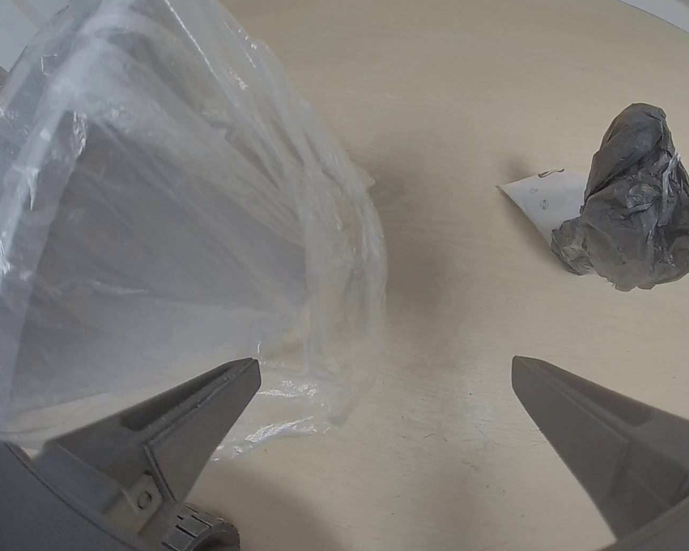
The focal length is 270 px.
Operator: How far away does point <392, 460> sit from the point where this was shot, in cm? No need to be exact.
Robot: 23 cm.
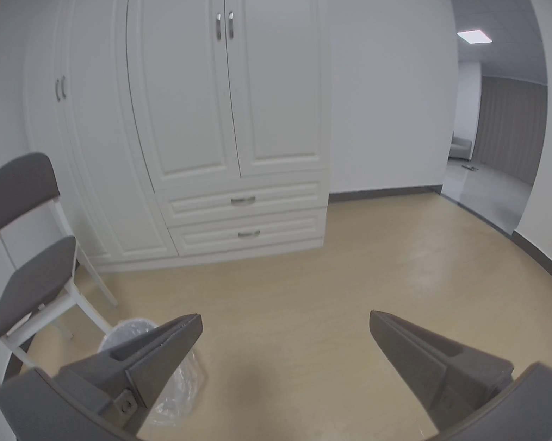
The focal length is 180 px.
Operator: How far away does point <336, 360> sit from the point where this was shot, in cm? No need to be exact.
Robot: 49 cm.
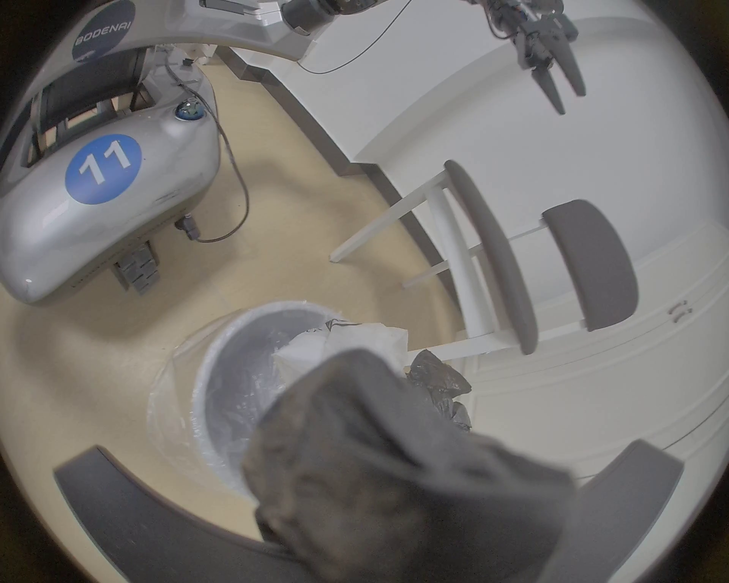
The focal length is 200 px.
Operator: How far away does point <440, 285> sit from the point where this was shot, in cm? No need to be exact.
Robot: 115 cm.
